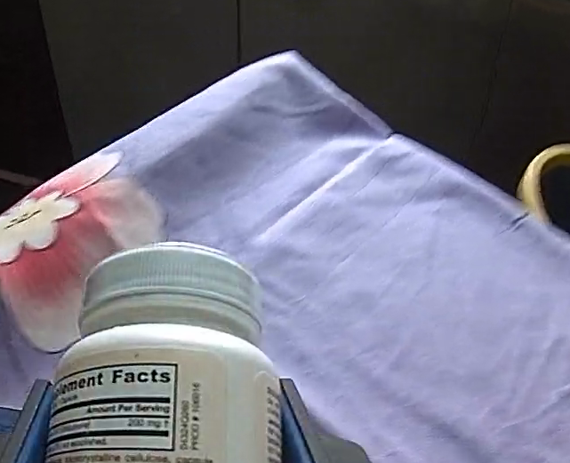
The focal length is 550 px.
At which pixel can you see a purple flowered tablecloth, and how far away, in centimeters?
(389,302), 30.7 cm
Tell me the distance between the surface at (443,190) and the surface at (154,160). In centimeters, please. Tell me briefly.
Best guess: 20.0 cm.
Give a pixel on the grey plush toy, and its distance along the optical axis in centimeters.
No grey plush toy in view, so I can't say.
